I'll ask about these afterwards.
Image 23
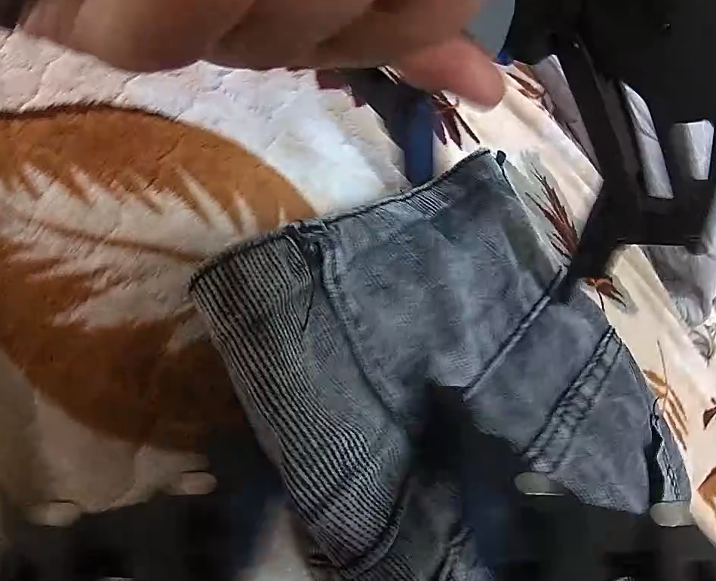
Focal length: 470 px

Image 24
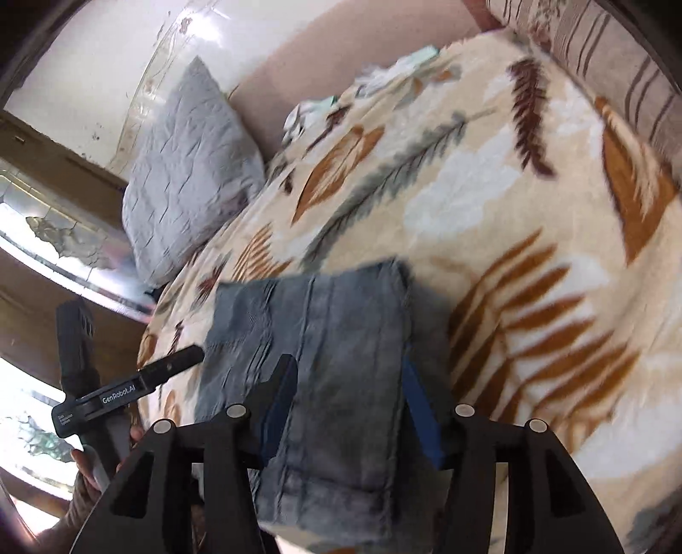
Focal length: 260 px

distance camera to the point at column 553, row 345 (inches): 4.3
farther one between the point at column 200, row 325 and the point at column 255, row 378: point at column 200, row 325
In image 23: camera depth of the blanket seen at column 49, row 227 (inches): 4.6
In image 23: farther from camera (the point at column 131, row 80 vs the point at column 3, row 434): point at column 131, row 80
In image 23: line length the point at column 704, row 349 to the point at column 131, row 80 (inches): 21.8
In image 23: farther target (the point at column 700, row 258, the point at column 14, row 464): point at column 700, row 258
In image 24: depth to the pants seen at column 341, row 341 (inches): 6.0
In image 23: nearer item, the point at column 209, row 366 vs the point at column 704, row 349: point at column 209, row 366
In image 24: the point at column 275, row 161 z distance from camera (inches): 19.7
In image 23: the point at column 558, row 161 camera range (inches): 14.2
